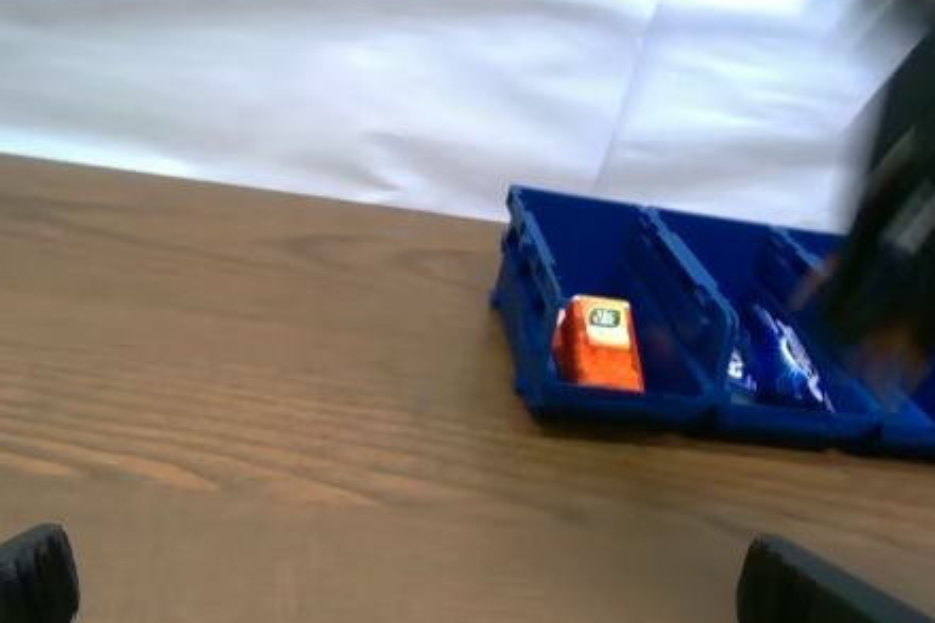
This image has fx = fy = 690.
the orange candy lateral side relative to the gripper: right
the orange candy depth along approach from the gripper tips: 11 in
